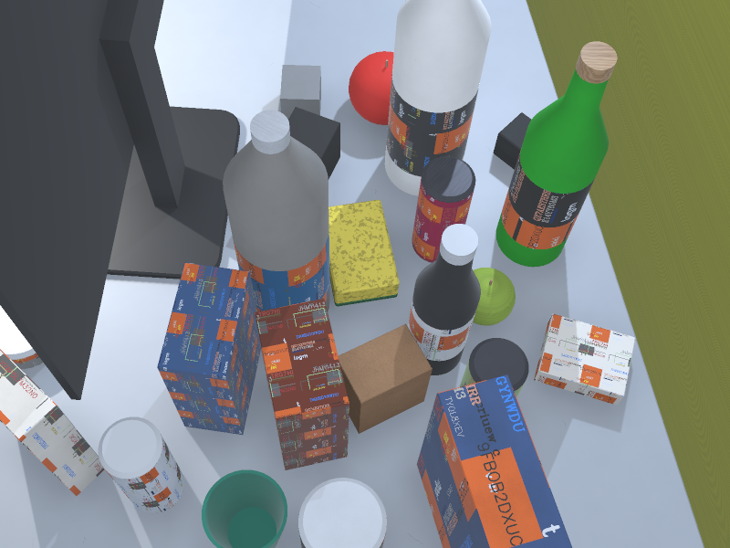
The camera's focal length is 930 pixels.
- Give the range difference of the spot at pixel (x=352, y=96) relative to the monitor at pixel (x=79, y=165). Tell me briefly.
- 30cm farther.
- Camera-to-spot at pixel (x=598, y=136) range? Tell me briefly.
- The spot at pixel (x=598, y=136) sits about 83cm away.
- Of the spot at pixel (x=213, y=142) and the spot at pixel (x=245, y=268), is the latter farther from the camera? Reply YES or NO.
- NO
